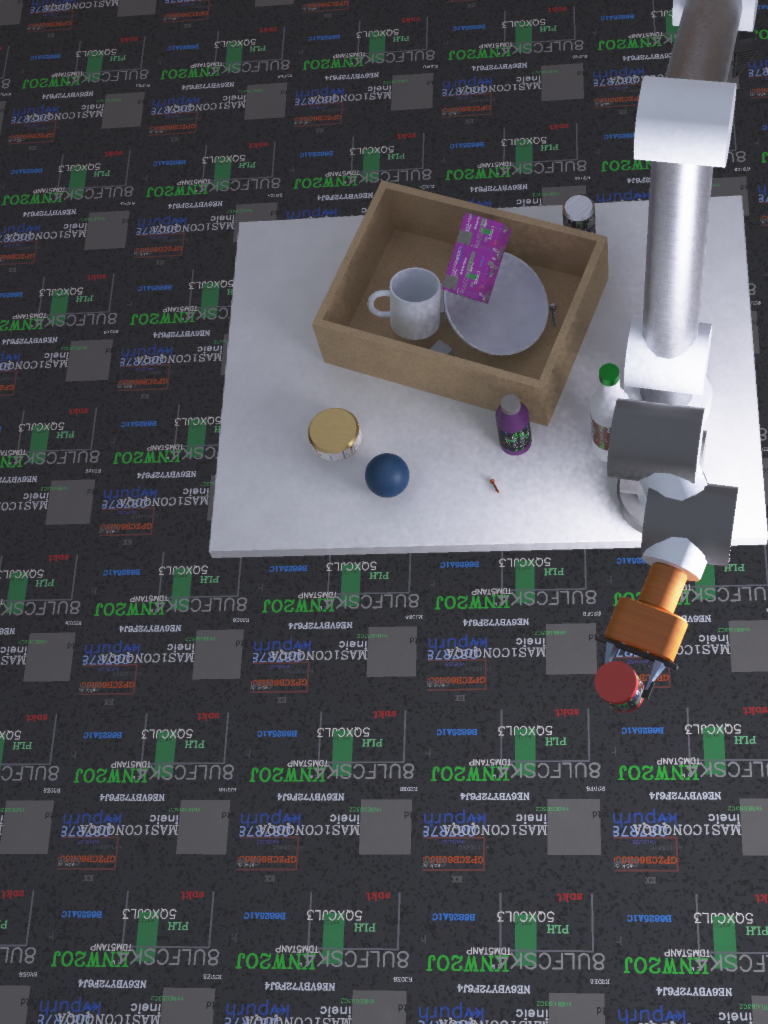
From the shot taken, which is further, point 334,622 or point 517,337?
point 334,622

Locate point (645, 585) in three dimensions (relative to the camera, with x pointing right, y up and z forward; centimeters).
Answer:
(34.7, -9.7, 214.1)

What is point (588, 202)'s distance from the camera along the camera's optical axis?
263.4cm

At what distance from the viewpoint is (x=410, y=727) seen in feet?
11.007

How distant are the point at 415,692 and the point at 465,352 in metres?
0.949

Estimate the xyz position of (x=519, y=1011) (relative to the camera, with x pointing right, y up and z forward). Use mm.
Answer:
(258, -952, 3076)

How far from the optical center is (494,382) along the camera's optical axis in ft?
8.375

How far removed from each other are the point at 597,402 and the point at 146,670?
1439 millimetres

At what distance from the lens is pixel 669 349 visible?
2.407 metres

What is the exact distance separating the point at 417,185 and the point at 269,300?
50.21 inches

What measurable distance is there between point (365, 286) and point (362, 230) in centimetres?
11.5

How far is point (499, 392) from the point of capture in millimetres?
2576

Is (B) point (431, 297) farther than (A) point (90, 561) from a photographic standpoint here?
No

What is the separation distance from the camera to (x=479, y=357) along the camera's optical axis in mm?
2687

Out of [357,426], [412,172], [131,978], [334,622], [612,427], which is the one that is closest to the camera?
[612,427]

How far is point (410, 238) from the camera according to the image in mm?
2812

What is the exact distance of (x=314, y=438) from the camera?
2625 millimetres
